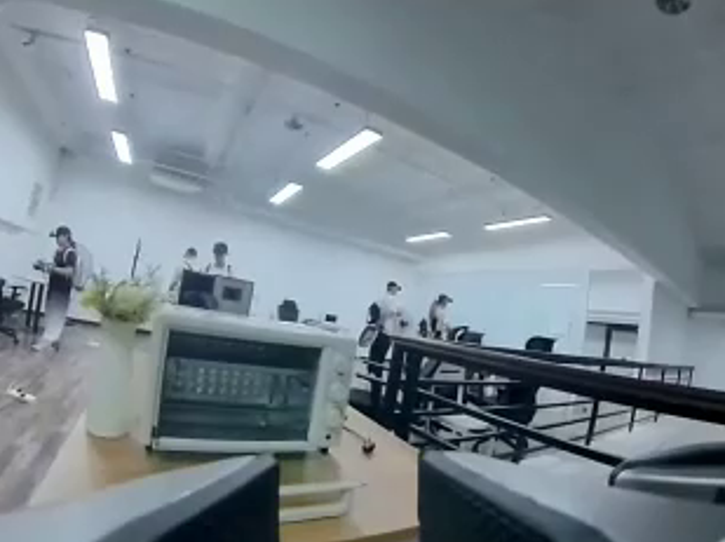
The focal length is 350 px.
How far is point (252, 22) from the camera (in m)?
1.132
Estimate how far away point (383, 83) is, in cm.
144.3
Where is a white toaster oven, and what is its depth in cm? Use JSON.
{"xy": [240, 383], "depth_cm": 63.9}
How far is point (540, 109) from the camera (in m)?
2.036
